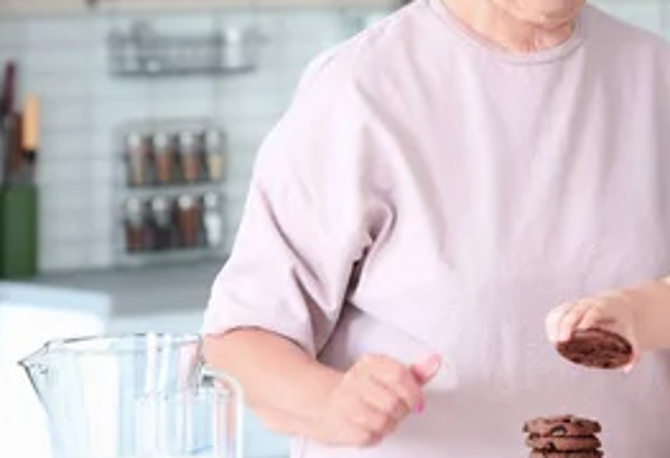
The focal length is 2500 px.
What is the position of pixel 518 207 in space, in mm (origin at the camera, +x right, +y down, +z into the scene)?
(186, -22, 2537)

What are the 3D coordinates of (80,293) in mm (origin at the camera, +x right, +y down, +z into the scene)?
(-427, 109, 4230)

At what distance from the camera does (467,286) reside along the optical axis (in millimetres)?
2505

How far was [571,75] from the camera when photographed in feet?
8.51

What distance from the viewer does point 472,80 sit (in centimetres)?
256

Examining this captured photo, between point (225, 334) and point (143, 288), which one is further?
point (143, 288)

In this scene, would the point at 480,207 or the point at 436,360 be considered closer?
the point at 436,360

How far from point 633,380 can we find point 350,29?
2.55 m

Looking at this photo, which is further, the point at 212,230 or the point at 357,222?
the point at 212,230

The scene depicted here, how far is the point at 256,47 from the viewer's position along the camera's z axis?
16.0 feet

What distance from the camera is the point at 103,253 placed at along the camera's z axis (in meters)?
4.75

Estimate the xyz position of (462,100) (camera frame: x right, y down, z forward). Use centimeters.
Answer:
(13, -13, 256)

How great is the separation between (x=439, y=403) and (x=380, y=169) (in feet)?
0.80

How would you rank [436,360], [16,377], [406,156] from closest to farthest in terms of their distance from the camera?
1. [436,360]
2. [406,156]
3. [16,377]

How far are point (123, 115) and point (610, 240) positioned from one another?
2.33m

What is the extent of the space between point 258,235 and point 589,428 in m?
0.62

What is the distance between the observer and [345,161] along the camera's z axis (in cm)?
252

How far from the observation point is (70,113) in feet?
15.4

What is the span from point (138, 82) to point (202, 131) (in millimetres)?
153

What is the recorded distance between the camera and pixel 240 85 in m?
4.88

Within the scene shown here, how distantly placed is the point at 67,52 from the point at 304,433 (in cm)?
241

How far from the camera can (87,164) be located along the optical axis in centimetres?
473

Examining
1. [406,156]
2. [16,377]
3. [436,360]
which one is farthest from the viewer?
[16,377]
